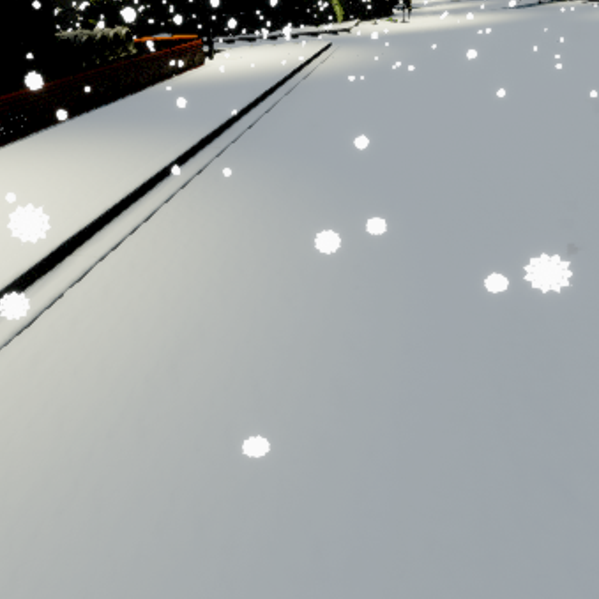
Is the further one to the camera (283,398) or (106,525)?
(283,398)

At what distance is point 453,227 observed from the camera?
6.76 metres

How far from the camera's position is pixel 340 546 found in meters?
3.04

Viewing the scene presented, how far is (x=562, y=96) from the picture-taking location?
1296 cm

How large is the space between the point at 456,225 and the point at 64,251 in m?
4.58

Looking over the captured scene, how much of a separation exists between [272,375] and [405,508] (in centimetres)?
145

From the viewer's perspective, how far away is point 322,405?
13.2 feet

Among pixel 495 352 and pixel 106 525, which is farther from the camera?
pixel 495 352

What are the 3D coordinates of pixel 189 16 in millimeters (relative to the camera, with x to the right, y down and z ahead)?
(-8506, -21711, 41553)

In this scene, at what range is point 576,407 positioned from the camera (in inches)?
156

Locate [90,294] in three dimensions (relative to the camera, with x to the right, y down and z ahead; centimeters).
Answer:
(-218, -6, 565)

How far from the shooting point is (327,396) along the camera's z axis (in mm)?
4117

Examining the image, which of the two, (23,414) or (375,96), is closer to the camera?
(23,414)

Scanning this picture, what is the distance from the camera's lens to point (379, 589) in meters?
2.85

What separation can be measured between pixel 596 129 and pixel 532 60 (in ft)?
30.3

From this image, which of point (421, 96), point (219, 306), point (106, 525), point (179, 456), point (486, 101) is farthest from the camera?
point (421, 96)

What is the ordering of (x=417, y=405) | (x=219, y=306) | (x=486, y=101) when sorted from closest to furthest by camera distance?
(x=417, y=405), (x=219, y=306), (x=486, y=101)

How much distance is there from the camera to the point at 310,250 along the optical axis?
6.36 m

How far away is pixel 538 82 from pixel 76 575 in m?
15.4

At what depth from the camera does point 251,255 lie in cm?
632

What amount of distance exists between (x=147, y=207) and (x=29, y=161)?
3.75m

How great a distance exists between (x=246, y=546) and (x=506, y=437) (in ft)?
5.79

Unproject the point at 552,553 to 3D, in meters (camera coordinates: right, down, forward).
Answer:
(1.23, 1.25, 3.04)
